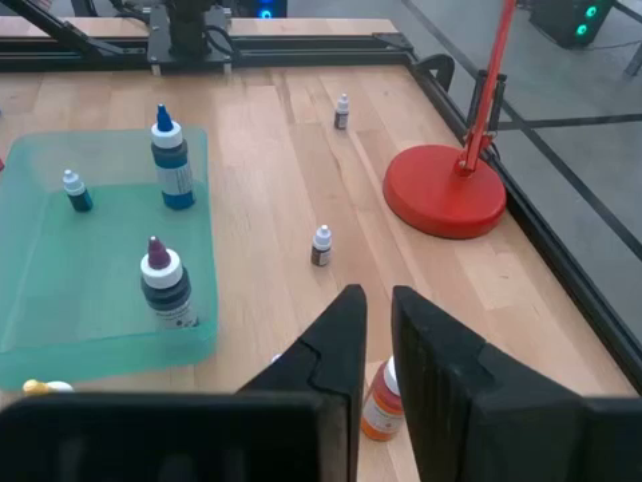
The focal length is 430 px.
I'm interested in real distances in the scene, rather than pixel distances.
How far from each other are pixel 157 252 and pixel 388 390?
18.6cm

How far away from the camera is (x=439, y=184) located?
0.509 meters

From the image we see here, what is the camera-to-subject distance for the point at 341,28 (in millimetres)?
826

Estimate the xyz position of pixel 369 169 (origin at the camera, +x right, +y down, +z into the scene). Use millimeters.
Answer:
(63, -92, 562)

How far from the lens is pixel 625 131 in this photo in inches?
101.07

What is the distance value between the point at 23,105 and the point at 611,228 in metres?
2.223

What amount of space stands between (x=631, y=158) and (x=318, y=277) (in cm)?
265.3

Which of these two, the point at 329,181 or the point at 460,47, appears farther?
the point at 460,47

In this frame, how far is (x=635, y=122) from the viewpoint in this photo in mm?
2657

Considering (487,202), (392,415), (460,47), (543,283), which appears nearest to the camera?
(392,415)

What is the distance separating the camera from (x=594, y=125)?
8.476ft

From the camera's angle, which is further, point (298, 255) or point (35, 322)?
point (298, 255)

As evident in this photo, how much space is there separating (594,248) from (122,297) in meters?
2.009

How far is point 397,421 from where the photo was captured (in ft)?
1.010

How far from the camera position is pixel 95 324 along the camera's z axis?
1.247 ft

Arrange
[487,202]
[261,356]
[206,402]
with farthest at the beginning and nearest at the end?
[487,202], [261,356], [206,402]

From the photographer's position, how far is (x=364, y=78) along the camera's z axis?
727 millimetres

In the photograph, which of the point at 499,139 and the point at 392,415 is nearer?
the point at 392,415

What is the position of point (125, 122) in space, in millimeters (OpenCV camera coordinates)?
(-258, -156, 581)

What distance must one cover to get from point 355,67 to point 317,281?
464 mm

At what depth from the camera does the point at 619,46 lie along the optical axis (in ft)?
11.137

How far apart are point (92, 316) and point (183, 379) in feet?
0.341

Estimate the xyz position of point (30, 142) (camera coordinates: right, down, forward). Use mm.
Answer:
(-291, -98, 441)
